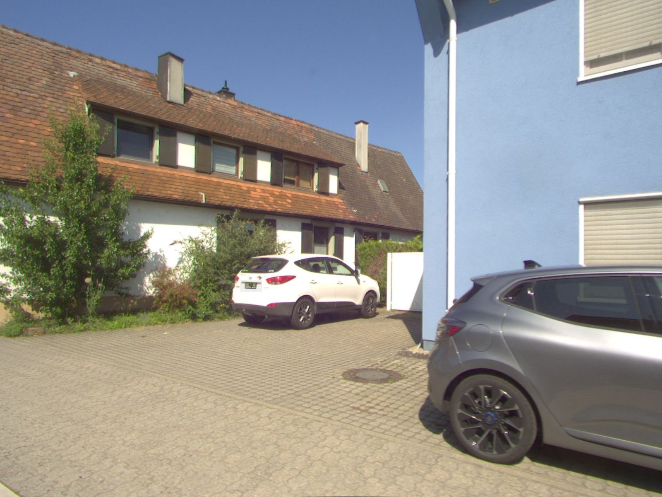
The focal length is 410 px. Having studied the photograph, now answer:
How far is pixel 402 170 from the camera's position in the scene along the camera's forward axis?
73.6 feet

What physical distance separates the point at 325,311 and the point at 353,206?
814 cm

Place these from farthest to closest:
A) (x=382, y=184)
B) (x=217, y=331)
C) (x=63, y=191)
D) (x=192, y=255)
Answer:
(x=382, y=184), (x=192, y=255), (x=63, y=191), (x=217, y=331)

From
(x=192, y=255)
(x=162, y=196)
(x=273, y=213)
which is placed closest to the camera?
(x=162, y=196)

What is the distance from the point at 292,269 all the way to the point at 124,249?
4269mm

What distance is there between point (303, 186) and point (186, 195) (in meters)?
5.13

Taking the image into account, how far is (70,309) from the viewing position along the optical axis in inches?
373

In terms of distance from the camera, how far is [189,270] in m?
11.9

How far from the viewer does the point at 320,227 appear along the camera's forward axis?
50.9 feet

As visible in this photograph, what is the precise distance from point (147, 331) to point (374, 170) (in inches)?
558

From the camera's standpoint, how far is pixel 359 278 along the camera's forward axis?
10793 mm

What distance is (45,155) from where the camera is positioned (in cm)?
1021

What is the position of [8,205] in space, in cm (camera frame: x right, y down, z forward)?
(-673, -85, 881)

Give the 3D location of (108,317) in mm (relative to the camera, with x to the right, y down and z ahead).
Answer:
(-5195, 1560, 9717)

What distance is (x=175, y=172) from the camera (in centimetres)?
1234

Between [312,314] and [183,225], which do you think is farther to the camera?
[183,225]

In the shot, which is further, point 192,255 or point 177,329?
point 192,255

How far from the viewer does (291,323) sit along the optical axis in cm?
997

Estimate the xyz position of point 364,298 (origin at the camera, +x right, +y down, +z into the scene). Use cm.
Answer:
(91, 129, 1089)

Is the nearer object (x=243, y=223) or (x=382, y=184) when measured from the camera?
(x=243, y=223)

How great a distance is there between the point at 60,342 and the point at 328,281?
17.6 ft

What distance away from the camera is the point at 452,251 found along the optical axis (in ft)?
20.1

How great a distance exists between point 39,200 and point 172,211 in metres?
3.42
